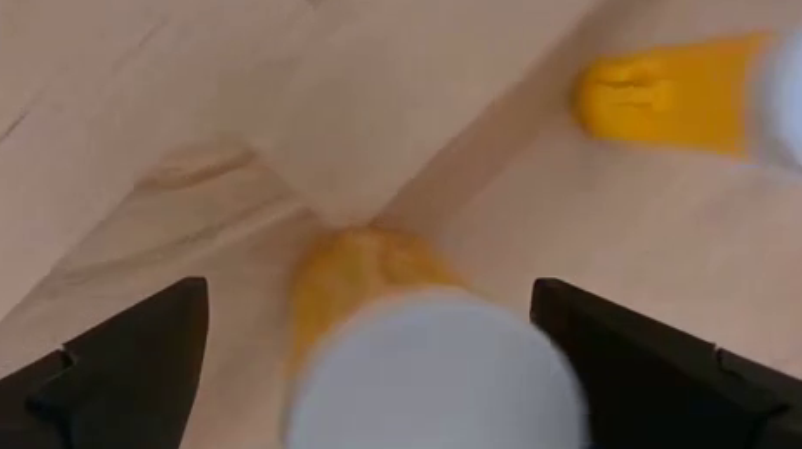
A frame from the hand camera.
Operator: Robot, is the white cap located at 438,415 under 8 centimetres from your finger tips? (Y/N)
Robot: Y.
